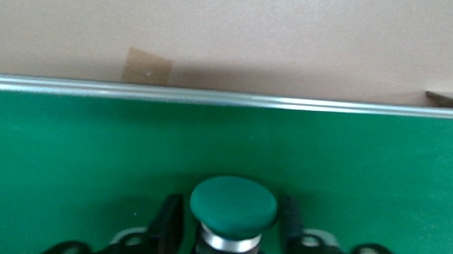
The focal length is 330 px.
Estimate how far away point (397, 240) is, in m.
0.17
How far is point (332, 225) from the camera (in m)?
0.17
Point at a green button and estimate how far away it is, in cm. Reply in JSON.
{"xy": [237, 207], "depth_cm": 13.3}
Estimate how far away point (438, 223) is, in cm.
16.8
